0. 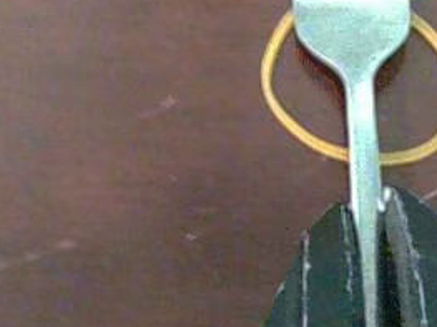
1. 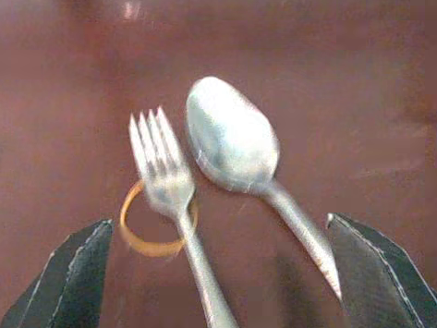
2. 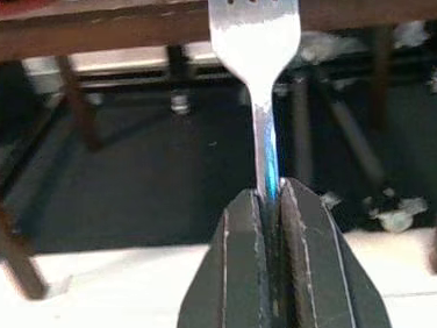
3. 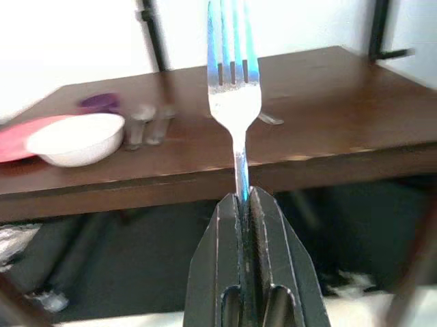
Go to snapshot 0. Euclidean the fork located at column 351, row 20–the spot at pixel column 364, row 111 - 2.1 cm
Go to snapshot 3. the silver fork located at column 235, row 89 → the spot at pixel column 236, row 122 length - 1.5 cm
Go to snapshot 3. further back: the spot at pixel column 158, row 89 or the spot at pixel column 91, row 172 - the spot at pixel column 158, row 89
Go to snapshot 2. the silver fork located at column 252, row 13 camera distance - 12.5 cm
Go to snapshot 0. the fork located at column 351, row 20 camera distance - 12.6 cm
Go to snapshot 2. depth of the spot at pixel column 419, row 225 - 109.5 cm
